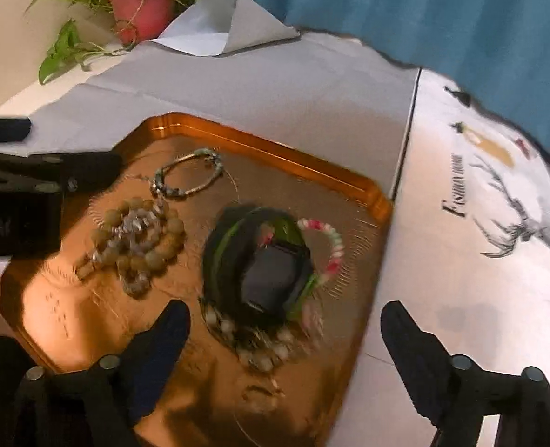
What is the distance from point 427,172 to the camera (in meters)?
0.28

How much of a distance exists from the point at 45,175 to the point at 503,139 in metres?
0.60

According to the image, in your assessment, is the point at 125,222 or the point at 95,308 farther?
the point at 125,222

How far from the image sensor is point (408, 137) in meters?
0.32

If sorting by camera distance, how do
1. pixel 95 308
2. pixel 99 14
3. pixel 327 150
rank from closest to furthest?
1. pixel 95 308
2. pixel 327 150
3. pixel 99 14

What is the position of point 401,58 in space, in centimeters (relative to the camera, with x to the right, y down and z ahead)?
(24.6, -32.5, 45.5)

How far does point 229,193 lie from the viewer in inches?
9.15

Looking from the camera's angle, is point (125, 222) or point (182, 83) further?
point (182, 83)

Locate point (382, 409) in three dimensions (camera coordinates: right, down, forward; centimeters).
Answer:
(6.4, 11.3, 13.8)

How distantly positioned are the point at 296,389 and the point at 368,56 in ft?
1.91

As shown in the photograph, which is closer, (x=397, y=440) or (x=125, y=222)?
(x=397, y=440)

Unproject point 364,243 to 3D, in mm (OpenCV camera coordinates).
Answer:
(69, 15, 214)

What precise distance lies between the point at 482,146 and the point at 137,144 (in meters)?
0.47

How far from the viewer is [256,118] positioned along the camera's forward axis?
30.6 centimetres

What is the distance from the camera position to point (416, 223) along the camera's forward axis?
0.23m

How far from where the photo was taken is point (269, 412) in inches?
5.32

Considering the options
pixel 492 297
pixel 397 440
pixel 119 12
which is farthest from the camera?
pixel 119 12

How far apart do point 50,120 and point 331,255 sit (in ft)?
1.32

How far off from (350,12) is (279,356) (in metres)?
0.63

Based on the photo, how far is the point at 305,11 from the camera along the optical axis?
47.3cm

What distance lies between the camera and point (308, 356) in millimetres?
158

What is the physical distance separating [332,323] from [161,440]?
0.13m

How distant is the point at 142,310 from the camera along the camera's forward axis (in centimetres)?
16.6
